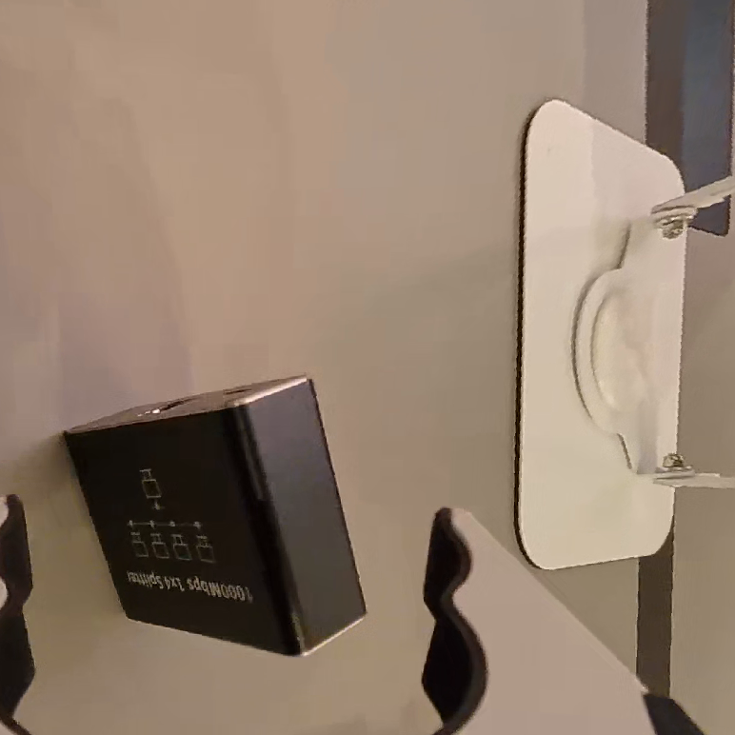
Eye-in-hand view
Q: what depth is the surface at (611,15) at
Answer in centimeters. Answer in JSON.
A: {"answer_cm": 49.4}
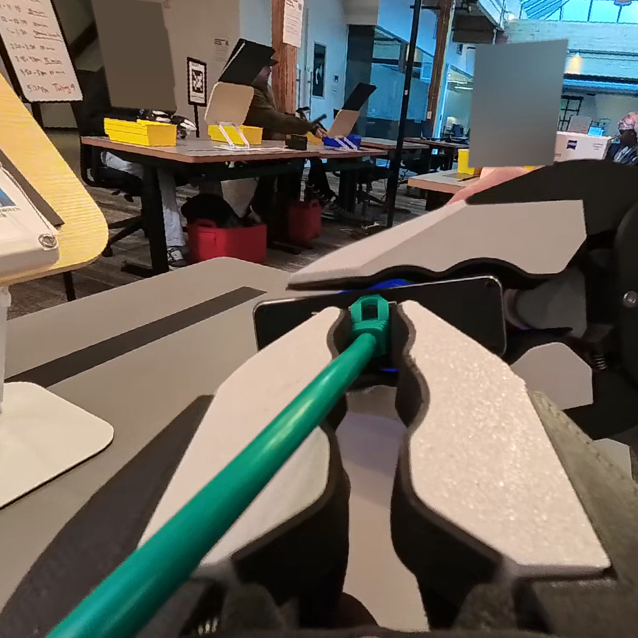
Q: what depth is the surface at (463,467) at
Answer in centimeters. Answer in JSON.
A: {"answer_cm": 7.3}
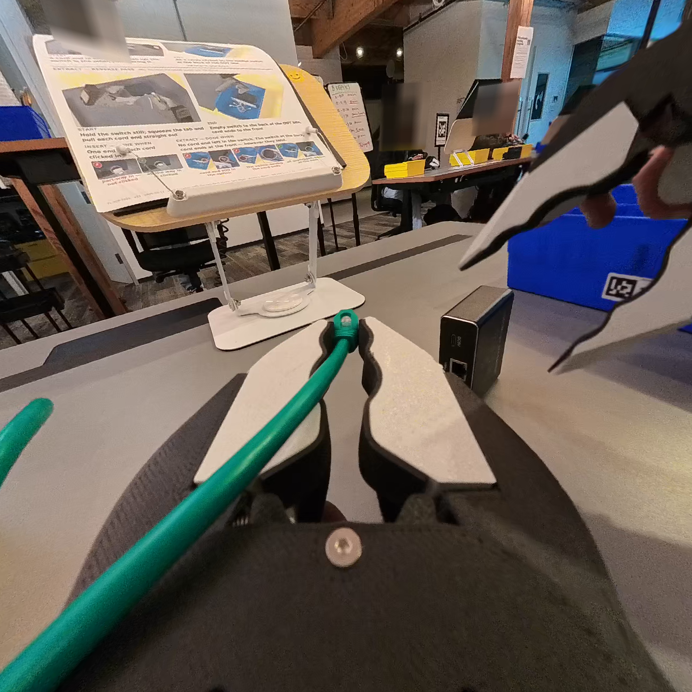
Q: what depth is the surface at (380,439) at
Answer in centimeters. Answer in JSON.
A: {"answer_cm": 7.2}
